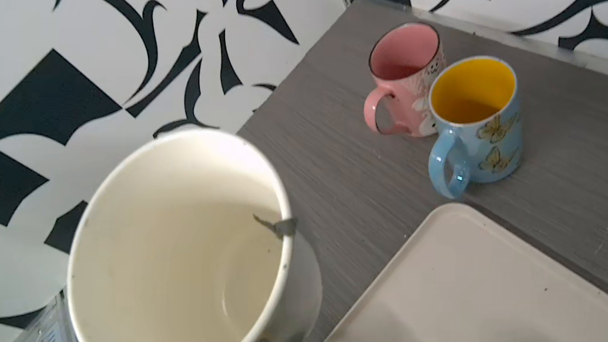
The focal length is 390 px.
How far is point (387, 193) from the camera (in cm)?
52.9
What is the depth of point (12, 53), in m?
0.553
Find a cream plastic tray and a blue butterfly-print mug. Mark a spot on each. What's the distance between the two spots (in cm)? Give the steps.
Cream plastic tray: pixel (473, 311), depth ≈ 40.8 cm
Blue butterfly-print mug: pixel (473, 96), depth ≈ 44.4 cm
Difference in the image plane ≈ 21.5 cm
Depth difference = 44.4 - 40.8 = 3.6 cm
Total distance = sqrt(difference in the image plane^2 + depth difference^2) = sqrt(21.5^2 + 3.6^2) = 21.8 cm
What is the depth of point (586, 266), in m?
0.383
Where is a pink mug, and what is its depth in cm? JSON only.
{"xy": [407, 56], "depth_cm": 51.2}
